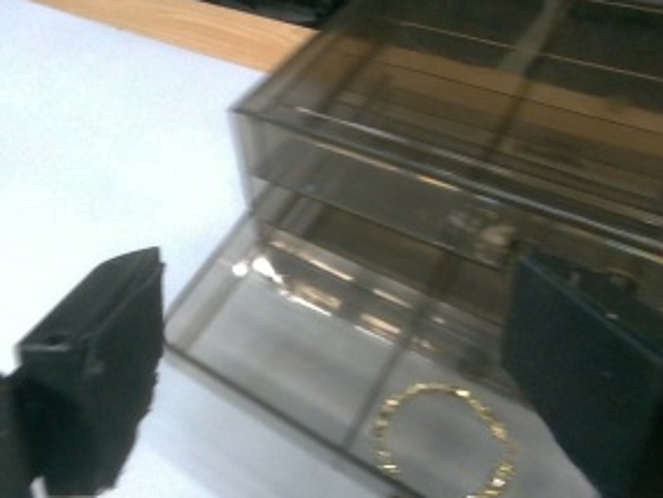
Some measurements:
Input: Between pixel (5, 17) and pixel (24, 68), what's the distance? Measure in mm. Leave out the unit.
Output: 104
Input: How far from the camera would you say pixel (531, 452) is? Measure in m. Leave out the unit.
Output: 0.202
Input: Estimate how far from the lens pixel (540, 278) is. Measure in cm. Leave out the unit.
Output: 9.0
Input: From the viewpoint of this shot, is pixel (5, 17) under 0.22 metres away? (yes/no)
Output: No.
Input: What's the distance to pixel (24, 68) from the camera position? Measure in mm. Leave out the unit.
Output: 387
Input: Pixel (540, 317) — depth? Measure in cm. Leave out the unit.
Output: 9.0
